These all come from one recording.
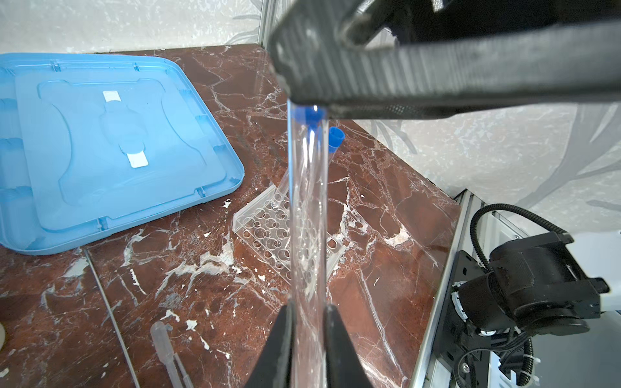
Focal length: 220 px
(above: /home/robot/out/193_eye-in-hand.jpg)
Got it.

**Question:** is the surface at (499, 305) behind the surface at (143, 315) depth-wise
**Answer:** Yes.

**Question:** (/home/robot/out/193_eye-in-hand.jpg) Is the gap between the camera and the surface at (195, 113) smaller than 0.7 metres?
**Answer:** Yes.

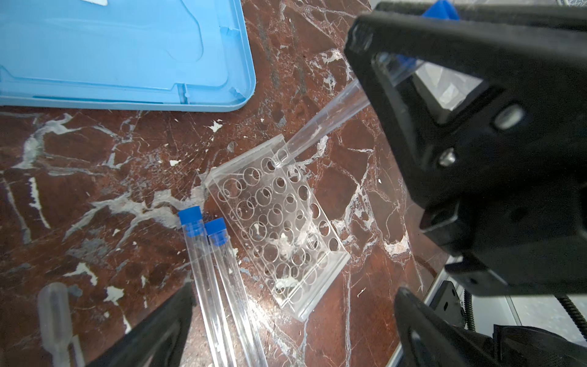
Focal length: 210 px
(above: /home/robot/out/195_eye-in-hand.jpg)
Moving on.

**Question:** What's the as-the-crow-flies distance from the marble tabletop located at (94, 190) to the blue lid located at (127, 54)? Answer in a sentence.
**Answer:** The distance separating the marble tabletop located at (94, 190) and the blue lid located at (127, 54) is roughly 0.105 metres.

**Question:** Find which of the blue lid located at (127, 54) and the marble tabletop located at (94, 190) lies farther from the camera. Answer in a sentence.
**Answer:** In terms of distance to the camera, between the blue lid located at (127, 54) and the marble tabletop located at (94, 190) the larger belongs to the blue lid.

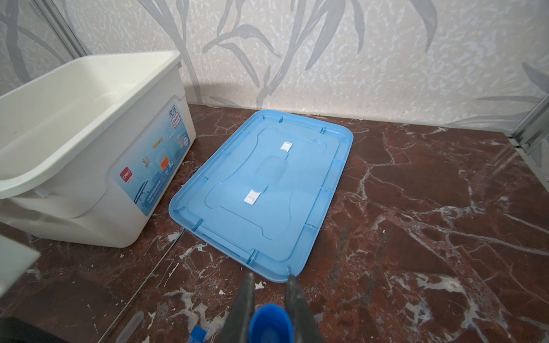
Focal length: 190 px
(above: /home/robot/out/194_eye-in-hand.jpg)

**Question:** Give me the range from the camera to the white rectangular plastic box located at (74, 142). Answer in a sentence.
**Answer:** The distance between the lens and the white rectangular plastic box located at (74, 142) is 0.187 metres.

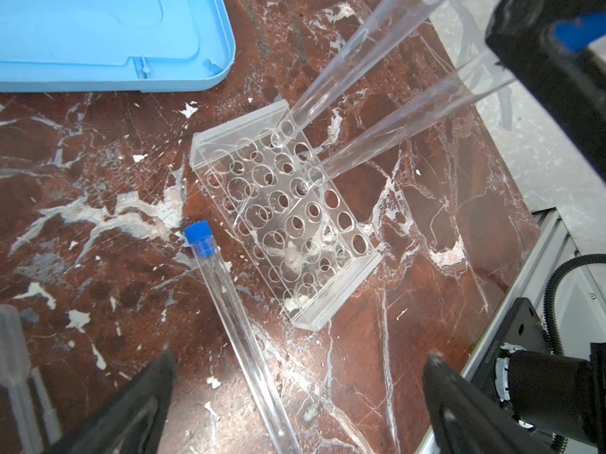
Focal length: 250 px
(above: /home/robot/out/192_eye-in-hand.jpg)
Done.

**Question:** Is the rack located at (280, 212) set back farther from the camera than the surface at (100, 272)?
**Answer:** Yes.

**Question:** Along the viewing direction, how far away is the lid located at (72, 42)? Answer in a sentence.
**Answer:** The camera is separated from the lid located at (72, 42) by 0.155 metres.

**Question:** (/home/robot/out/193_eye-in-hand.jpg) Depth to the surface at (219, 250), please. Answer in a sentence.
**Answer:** The surface at (219, 250) is at a depth of 0.271 metres.

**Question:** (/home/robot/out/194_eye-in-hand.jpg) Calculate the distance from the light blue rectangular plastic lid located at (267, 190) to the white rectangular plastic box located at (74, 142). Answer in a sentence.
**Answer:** The light blue rectangular plastic lid located at (267, 190) and the white rectangular plastic box located at (74, 142) sit about 0.255 metres from each other.

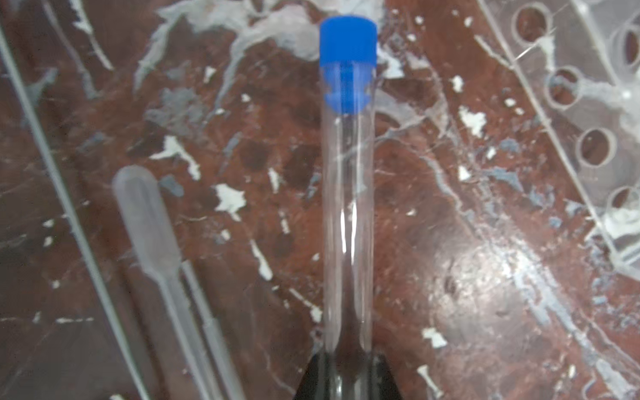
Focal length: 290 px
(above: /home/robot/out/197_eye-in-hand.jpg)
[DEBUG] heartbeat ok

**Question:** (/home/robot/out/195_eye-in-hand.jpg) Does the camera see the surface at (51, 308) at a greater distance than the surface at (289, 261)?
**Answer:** No.

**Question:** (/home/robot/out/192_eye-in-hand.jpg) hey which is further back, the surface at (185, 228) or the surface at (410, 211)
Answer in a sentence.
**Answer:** Of the surface at (185, 228) and the surface at (410, 211), the camera is farther from the surface at (410, 211).

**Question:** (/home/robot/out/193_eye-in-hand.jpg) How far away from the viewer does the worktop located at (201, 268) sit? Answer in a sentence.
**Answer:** The distance from the camera to the worktop located at (201, 268) is 0.252 metres.

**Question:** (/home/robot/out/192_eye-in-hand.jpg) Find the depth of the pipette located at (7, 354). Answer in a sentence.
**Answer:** The pipette located at (7, 354) is at a depth of 0.114 metres.

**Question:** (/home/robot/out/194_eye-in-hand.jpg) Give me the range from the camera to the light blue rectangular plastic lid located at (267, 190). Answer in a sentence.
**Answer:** The light blue rectangular plastic lid located at (267, 190) sits 0.347 metres from the camera.

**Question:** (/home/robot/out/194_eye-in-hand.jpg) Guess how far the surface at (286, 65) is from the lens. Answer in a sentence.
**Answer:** The image puts the surface at (286, 65) at a depth of 0.486 metres.

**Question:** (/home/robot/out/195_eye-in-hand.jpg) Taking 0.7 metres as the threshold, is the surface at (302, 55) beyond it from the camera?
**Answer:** No.

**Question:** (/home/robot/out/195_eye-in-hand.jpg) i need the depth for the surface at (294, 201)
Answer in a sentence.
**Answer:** The surface at (294, 201) appears at a camera distance of 0.225 metres.

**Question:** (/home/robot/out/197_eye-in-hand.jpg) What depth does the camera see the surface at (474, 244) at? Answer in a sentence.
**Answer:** The surface at (474, 244) appears at a camera distance of 0.089 metres.

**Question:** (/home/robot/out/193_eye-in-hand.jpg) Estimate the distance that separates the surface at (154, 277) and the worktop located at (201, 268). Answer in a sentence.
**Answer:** A string stretched from the surface at (154, 277) to the worktop located at (201, 268) would measure 0.046 metres.

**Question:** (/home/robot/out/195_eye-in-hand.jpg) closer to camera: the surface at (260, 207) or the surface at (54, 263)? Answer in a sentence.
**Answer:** Comparing the surface at (260, 207) with the surface at (54, 263), the nearer to the camera is the surface at (54, 263).

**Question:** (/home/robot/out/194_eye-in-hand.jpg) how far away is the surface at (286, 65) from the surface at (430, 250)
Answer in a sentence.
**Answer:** Between the surface at (430, 250) and the surface at (286, 65), the distance is 0.448 metres.

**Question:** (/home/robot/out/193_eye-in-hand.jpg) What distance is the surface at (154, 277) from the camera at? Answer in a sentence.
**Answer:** The surface at (154, 277) has a depth from the camera of 0.233 metres.

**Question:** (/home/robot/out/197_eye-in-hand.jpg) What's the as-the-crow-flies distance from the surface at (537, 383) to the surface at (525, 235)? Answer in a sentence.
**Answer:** The distance of the surface at (537, 383) from the surface at (525, 235) is about 0.048 metres.

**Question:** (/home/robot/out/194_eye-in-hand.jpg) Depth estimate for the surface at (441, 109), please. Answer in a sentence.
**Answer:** The camera sees the surface at (441, 109) at a depth of 0.462 metres.

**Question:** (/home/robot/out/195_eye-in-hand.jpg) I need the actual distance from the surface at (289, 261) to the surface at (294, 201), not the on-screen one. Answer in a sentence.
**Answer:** Measured point to point, the surface at (289, 261) and the surface at (294, 201) are 0.059 metres apart.

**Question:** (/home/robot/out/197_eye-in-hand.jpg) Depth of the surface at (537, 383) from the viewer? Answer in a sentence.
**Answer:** The z-distance from the camera to the surface at (537, 383) is 0.090 metres.

